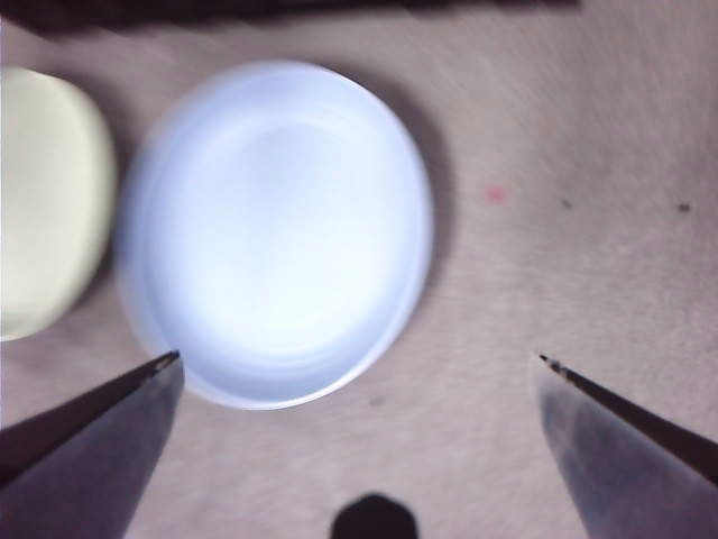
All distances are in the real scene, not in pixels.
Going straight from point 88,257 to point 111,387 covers 0.31 meters.
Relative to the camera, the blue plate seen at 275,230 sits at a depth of 0.32 meters.
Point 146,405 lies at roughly 0.11 meters from the camera.
